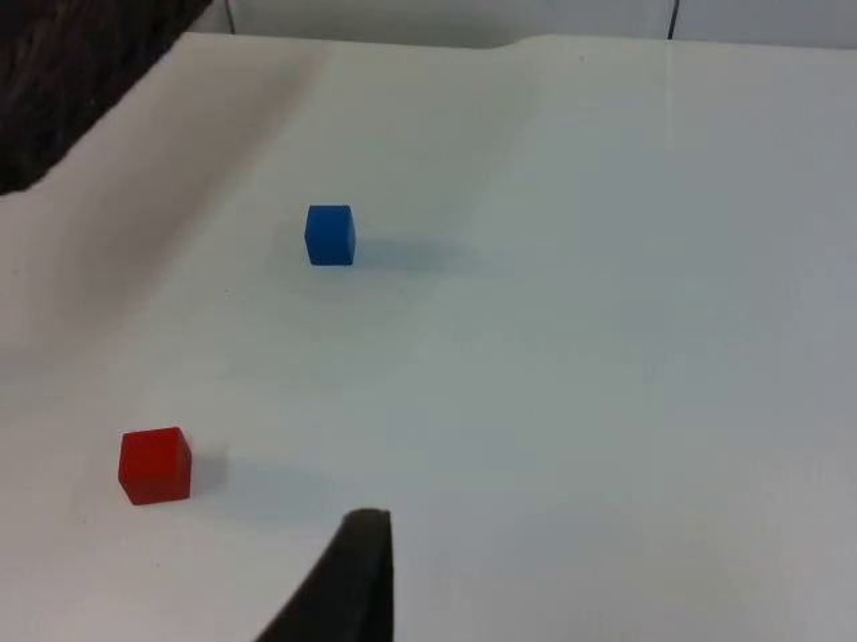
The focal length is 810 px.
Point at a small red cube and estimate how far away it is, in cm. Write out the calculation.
Pixel: (154, 463)
Edge pixels: (150, 429), (159, 502)
Size in pixels = sqrt((159 - 150)**2 + (502 - 429)**2) = 74 px
True size ~ 3.9 cm
Distance = focal length * true size / size in pixels = 810 * 3.9 / 74 = 42.7 cm
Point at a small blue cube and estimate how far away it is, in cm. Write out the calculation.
Pixel: (328, 236)
Edge pixels: (330, 205), (330, 265)
Size in pixels = 265 - 205 = 60 px
True size ~ 4.0 cm
Distance = focal length * true size / size in pixels = 810 * 4.0 / 60 = 54.0 cm
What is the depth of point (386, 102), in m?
0.669
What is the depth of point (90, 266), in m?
0.552
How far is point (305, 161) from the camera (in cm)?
62.1
